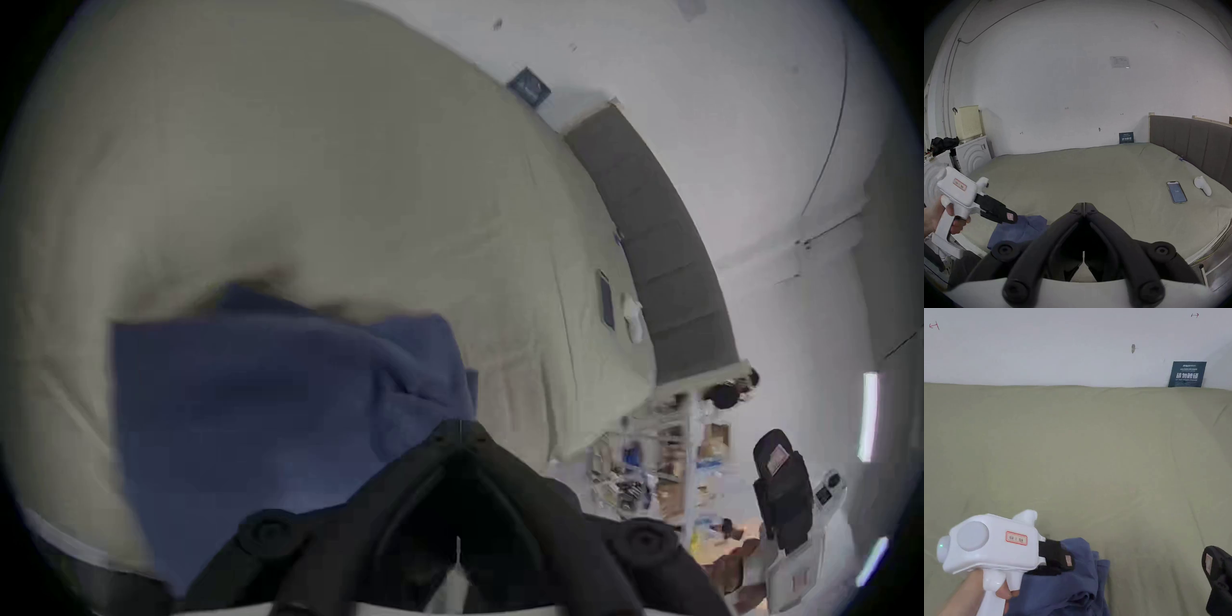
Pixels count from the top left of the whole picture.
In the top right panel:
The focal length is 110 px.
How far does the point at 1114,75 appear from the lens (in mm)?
1024

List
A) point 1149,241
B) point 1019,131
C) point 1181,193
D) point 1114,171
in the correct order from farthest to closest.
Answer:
point 1019,131 → point 1114,171 → point 1181,193 → point 1149,241

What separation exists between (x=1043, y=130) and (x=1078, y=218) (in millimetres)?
1339

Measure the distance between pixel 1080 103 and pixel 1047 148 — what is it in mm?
669

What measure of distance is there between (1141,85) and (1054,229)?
4.809 ft

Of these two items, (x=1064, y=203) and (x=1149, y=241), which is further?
(x=1064, y=203)

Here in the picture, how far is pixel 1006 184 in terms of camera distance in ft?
2.146

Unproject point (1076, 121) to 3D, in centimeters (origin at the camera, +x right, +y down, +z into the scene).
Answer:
(-2.6, -35.4, 124.2)

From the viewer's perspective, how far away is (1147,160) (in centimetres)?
69.5

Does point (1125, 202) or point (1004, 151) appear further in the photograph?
point (1004, 151)

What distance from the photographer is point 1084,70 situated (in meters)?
1.041

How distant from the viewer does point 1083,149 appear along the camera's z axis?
1.190 meters

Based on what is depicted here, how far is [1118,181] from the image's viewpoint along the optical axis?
1.795 feet

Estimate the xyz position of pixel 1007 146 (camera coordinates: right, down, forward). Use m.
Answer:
(-1.009, -0.104, 1.432)

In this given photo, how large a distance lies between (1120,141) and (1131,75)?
80.7cm

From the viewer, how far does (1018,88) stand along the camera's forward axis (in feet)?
3.829

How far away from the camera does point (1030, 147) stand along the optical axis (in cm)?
139.3
